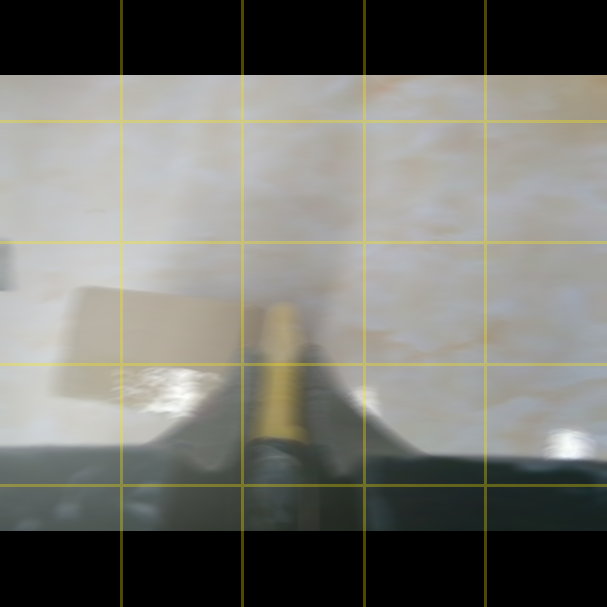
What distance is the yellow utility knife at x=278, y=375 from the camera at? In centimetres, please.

11.9 cm

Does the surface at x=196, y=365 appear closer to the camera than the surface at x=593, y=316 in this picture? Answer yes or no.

Yes

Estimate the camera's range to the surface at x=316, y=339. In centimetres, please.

32.6 cm

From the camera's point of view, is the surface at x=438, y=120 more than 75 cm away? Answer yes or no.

No

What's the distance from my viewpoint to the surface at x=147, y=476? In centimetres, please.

3.7 cm

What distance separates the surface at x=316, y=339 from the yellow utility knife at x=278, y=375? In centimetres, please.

20.8 cm

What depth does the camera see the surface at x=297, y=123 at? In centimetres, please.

36.6 cm

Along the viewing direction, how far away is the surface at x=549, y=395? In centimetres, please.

28.2 cm

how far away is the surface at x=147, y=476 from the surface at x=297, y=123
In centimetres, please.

36.4 cm

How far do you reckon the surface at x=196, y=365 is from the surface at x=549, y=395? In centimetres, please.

21.2 cm

